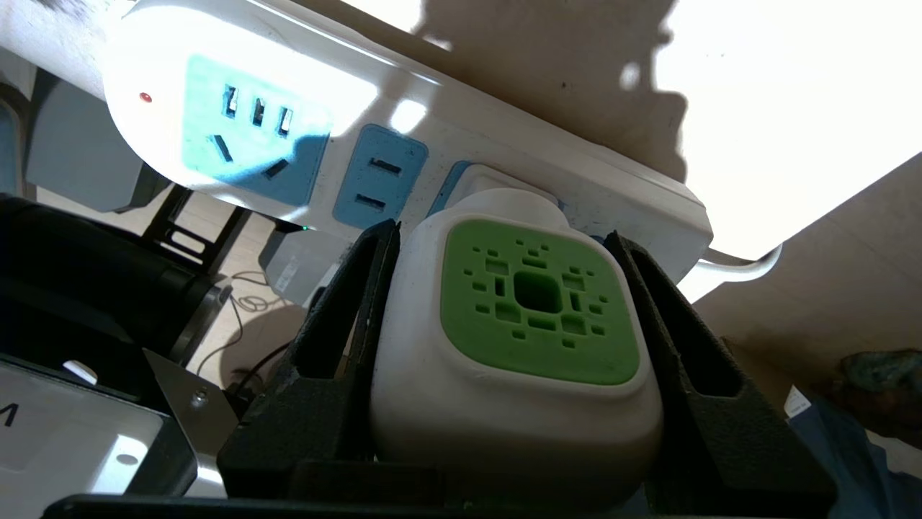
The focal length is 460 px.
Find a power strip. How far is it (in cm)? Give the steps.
Position in the image: (283, 116)
Endpoints: (108, 47), (698, 258)
Apparent span = sqrt((698 - 108)**2 + (258 - 47)**2) = 627 px
True span ~ 16.6 cm
Depth = focal length * true span / apparent span = 460 * 16.6 / 627 = 12.2 cm
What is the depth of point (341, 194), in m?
0.131
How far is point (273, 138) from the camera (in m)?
0.125
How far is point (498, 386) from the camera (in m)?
0.066
